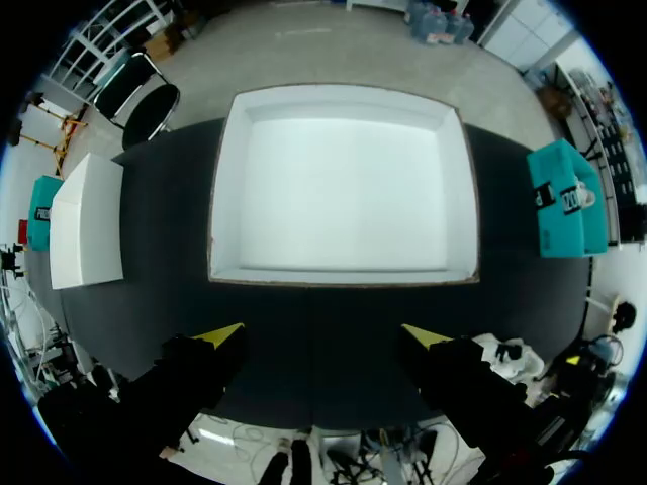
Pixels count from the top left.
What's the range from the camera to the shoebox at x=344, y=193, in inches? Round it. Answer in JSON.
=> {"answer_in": 14}
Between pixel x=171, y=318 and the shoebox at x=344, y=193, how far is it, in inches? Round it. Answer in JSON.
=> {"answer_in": 17}
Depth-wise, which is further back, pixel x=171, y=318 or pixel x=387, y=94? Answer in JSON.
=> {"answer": "pixel x=171, y=318"}
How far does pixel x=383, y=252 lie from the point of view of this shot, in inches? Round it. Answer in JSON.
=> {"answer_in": 14}
